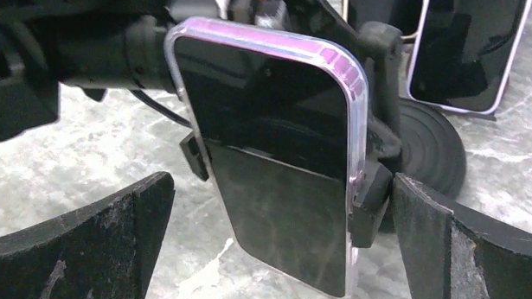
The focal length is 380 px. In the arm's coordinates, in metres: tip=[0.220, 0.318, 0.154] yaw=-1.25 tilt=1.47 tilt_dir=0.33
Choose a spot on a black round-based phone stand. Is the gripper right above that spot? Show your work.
Black round-based phone stand: at (435, 159)
Spot straight below the gripper: (303, 277)
Gap right in the image: about 0.105 m
Gap up in the image: about 0.082 m
Image right, in the arm's axes = (cos(yaw), sin(yaw)) = (cos(-1.25), sin(-1.25)) = (0.315, -0.949)
Image up, in the arm's axes = (-sin(yaw), cos(yaw)) = (0.949, 0.315)
Move = gap right * image right + gap up * image up = 0.105 * (0.315, -0.949) + 0.082 * (0.949, 0.315) = (0.111, -0.074) m
New position = tip + move = (0.220, 0.318) + (0.111, -0.074) = (0.331, 0.244) m
Distance to move = sqrt(0.111^2 + (-0.074)^2) = 0.133 m
Lined up (within 0.02 m)? 0.133 >= 0.02, so no
